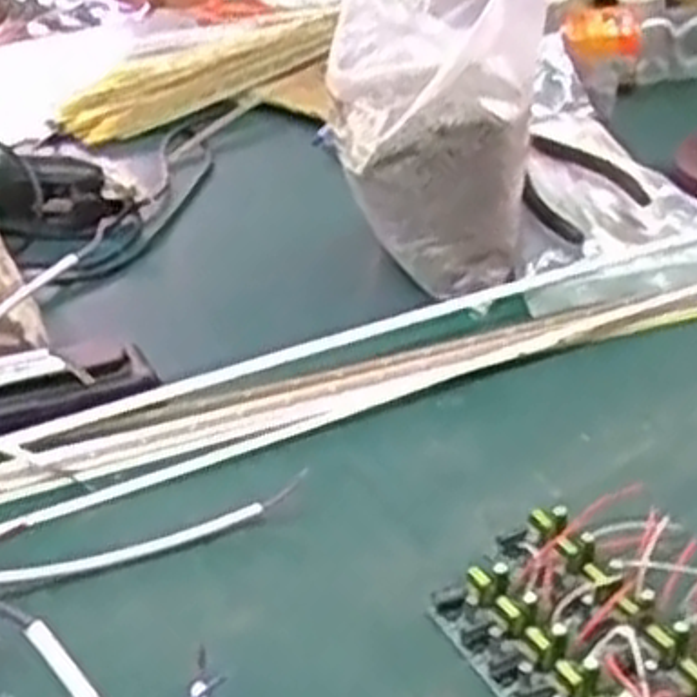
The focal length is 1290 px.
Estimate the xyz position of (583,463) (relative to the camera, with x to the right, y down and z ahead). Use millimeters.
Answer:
(111, 54, 613)

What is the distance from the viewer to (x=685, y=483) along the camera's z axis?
0.604m

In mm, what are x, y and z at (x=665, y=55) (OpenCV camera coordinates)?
(249, -230, 1001)

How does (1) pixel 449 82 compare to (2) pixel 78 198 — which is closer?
(1) pixel 449 82

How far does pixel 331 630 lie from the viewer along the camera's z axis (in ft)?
1.735

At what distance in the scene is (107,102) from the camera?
3.359ft

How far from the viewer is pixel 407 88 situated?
74.5cm

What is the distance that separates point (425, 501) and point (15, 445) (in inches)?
7.74

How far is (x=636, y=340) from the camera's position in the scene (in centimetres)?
68.9

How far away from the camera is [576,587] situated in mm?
529

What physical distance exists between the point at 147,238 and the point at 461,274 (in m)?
0.229

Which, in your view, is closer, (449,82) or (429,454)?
(429,454)

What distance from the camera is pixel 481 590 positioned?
53.1cm

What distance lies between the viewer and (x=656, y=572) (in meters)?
0.524

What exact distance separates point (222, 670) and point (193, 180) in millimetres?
485

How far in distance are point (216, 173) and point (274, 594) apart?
1.514 feet

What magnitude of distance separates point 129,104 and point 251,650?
641 mm

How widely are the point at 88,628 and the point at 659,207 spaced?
43.2 cm

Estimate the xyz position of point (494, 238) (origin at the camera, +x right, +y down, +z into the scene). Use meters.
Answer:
(0.084, -0.063, 0.739)

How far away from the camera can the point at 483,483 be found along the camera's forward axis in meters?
0.604

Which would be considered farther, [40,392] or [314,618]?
[40,392]

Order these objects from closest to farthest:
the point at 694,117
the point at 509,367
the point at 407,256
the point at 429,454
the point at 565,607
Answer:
1. the point at 565,607
2. the point at 429,454
3. the point at 509,367
4. the point at 407,256
5. the point at 694,117

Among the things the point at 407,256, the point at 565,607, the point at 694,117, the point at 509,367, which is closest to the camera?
the point at 565,607
